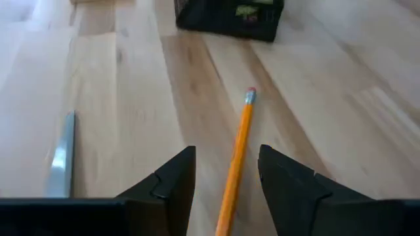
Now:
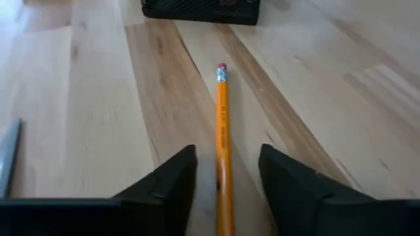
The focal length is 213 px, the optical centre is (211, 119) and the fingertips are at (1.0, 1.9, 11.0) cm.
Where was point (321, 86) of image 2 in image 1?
[322, 104]
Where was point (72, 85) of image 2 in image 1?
[119, 86]
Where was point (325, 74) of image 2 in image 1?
[327, 93]
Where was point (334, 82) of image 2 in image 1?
[334, 101]
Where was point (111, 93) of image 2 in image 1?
[150, 97]
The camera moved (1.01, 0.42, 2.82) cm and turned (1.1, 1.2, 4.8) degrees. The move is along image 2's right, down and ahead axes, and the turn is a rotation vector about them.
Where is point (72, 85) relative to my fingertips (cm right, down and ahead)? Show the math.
In image 1: (119, 86)
Lens distortion: small
Without the rotation = (119, 86) rotated by (-1.1, -1.2, -4.8) degrees = (112, 98)
Disparity in x = 112 - 72 = 40 px
Pixels from centre = 112 - 211 = -99 px
Depth = (focal length · move right - pixels from centre · move ahead) / disparity = (213 · 1.01 - (-99) · 2.82) / 40 = (215.13 - (-279.18)) / 40 = 494.31 / 40 = 12.4 cm
Right of the camera = (x - centre x) · depth / focal length = (72 - 211) · 12.4 / 213 = -8.1 cm
Down from the camera = (y - centre y) · depth / focal length = (85 - 119) · 12.4 / 213 = -2.0 cm
Offset = (right, down, depth) - fingertips = (-8.1, -2.0, 12.4) - (1.0, 1.9, 11.0) = (-9.1, -3.9, 1.4) cm
If I closed now, would that point be between the fingertips? no
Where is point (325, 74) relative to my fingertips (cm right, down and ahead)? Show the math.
In image 1: (327, 93)
Lens distortion: small
Without the rotation = (327, 93) rotated by (-1.1, -1.2, -4.8) degrees = (319, 88)
Disparity in y = 88 - 74 = 14 px
Pixels from centre = 88 - 119 = -31 px
Depth = (focal length · move down - pixels from centre · move ahead) / disparity = (213 · 0.42 - (-31) · 2.82) / 14 = (89.46 - (-87.42)) / 14 = 176.88 / 14 = 12.6 cm
Right of the camera = (x - centre x) · depth / focal length = (325 - 211) · 12.6 / 213 = 6.7 cm
Down from the camera = (y - centre y) · depth / focal length = (74 - 119) · 12.6 / 213 = -2.7 cm
Offset = (right, down, depth) - fingertips = (6.7, -2.7, 12.6) - (1.0, 1.9, 11.0) = (5.7, -4.6, 1.6) cm
If I closed now, would that point be between the fingertips? no
